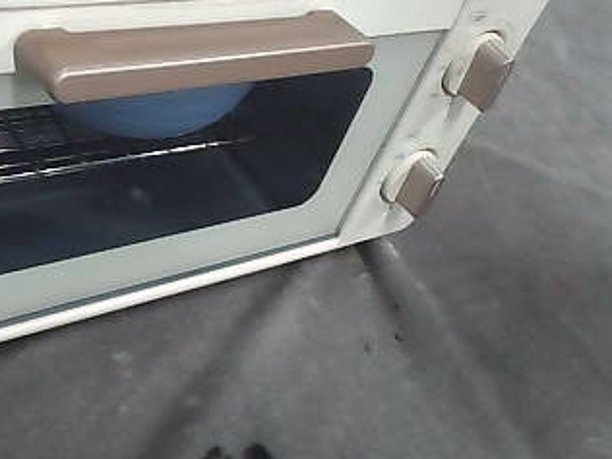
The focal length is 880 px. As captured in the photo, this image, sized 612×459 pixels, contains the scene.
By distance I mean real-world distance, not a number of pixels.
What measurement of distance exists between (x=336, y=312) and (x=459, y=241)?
133 millimetres

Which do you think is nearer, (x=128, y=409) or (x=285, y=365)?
(x=128, y=409)

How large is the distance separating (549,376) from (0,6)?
39.5cm

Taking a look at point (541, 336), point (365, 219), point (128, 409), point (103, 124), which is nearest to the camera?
point (103, 124)

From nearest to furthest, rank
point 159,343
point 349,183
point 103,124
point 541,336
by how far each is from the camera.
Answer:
1. point 103,124
2. point 159,343
3. point 349,183
4. point 541,336

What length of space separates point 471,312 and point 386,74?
0.194m

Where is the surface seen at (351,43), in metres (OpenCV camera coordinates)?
(0.017, -0.069, 0.333)

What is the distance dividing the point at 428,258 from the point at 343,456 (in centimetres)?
17.8

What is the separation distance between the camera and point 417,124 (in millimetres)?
461

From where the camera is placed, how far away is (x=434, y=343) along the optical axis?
1.707ft

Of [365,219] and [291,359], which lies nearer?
[291,359]

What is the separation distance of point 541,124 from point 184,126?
46.6 cm

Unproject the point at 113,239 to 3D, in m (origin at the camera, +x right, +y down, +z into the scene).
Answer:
(-0.088, 0.004, 0.396)

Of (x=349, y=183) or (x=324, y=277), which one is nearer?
(x=349, y=183)

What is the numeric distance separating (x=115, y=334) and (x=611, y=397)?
30.2cm

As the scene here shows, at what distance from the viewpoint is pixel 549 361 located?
1.790 ft

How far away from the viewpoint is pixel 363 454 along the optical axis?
442 mm

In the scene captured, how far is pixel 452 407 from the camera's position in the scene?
1.600ft

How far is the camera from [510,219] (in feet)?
2.105

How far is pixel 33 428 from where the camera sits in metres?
0.384

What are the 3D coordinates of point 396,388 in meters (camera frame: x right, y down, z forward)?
(0.049, 0.087, 0.483)

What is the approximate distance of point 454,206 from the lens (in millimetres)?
630

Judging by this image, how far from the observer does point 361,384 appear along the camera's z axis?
1.560 ft
